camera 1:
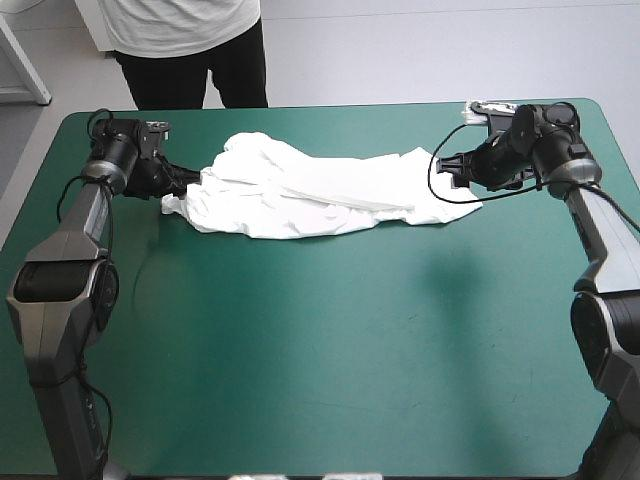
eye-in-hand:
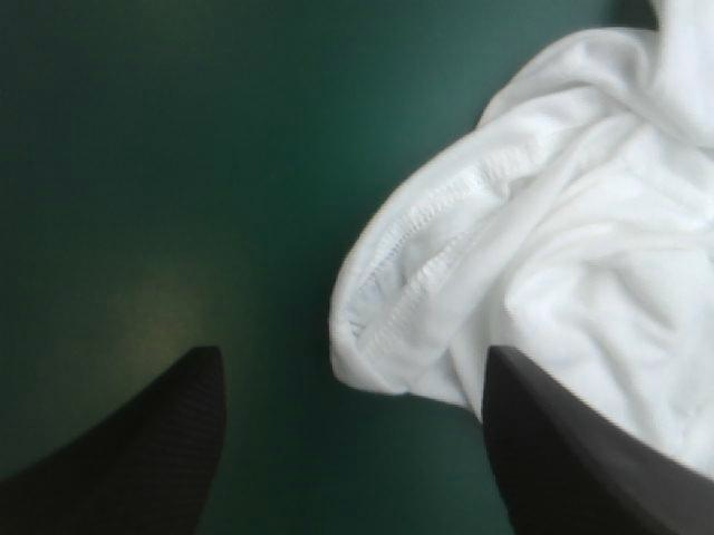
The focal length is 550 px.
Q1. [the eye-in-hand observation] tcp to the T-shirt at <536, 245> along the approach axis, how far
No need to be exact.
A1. 47 millimetres

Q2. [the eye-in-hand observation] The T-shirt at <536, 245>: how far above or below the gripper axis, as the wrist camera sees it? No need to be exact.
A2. Up: 14 millimetres

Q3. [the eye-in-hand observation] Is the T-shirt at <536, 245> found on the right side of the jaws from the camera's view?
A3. Yes

